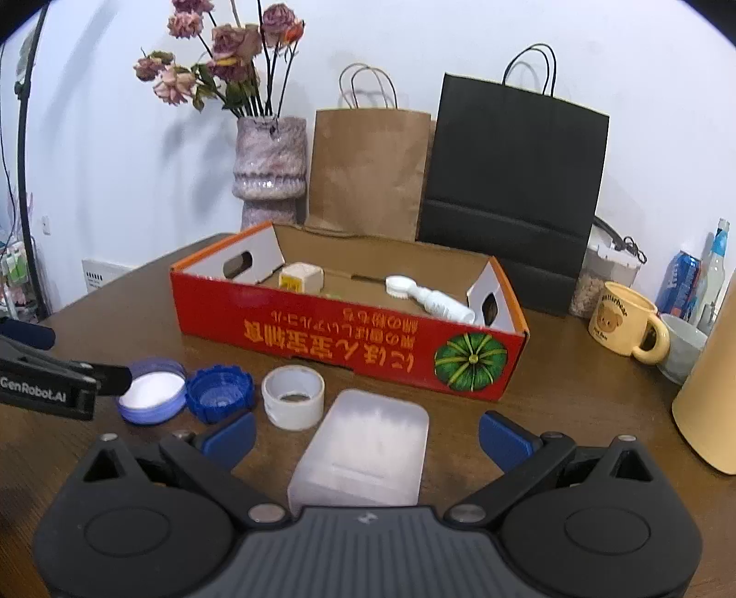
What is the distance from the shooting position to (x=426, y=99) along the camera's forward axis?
1.638 feet

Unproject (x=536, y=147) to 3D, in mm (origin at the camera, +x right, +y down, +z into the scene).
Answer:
(240, -265, 396)

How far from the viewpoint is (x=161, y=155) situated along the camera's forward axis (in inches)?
26.94

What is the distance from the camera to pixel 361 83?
0.51m

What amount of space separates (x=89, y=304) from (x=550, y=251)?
682 mm

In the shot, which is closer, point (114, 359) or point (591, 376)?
point (114, 359)

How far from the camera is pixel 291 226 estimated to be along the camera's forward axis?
49.3cm

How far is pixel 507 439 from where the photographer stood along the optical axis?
10.6cm

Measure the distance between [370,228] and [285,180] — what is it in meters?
0.17

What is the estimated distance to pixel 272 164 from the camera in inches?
20.08

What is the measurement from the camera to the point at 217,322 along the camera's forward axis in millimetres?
312

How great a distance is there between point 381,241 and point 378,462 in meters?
0.37

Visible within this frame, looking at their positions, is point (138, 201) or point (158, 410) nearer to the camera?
point (158, 410)

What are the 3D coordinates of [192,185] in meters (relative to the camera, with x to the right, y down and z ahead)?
(-0.434, -0.361, 0.703)

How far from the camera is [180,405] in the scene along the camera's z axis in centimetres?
23.4

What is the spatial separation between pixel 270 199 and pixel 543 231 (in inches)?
17.63

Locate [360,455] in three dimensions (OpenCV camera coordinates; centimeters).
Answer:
(-0.5, 6.6, 17.4)

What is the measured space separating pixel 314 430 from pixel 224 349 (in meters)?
0.14

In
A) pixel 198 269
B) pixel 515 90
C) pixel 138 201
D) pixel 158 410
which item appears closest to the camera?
pixel 158 410

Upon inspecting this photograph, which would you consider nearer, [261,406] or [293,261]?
[261,406]

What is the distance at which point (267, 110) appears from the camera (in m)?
0.46

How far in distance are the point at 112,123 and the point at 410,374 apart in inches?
44.13

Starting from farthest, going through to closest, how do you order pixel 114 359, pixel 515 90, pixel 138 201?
pixel 138 201 → pixel 515 90 → pixel 114 359
